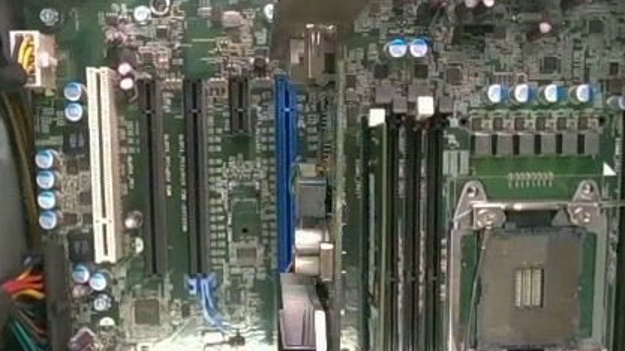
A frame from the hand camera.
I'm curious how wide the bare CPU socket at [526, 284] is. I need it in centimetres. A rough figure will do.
Probably around 5 centimetres.
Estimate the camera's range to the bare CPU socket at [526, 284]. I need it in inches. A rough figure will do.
Estimated at 11 inches.
